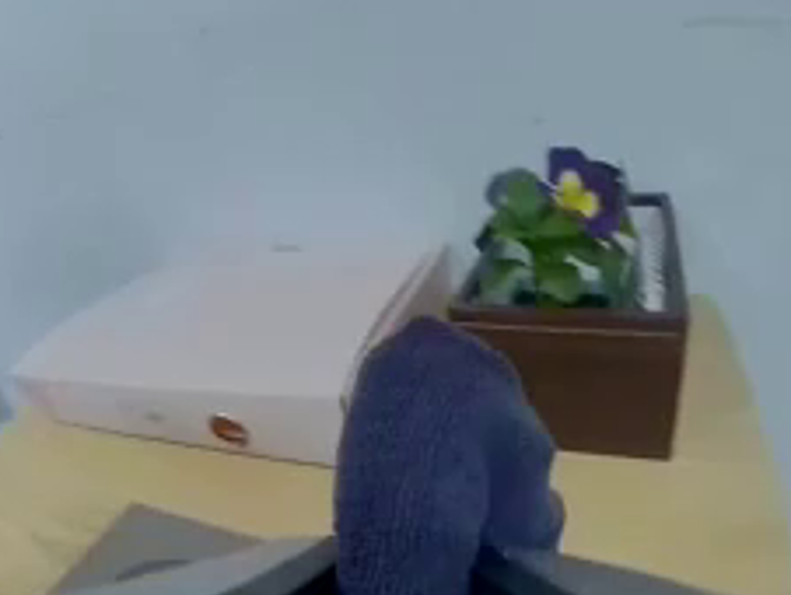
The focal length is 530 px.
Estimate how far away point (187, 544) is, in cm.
22.0
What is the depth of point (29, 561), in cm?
27.1
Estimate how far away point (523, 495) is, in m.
0.102
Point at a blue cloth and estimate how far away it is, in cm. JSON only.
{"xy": [442, 453], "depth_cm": 9.3}
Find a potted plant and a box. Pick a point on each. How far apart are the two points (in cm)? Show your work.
Potted plant: at (575, 285), depth: about 27.5 cm
Box: at (225, 351), depth: about 34.5 cm
Difference across the image: about 21.9 cm
Depth difference = 34.5 - 27.5 = 7.0 cm
Total distance = sqrt(difference across the image^2 + depth difference^2) = sqrt(21.9^2 + 7.0^2) = 23.0 cm
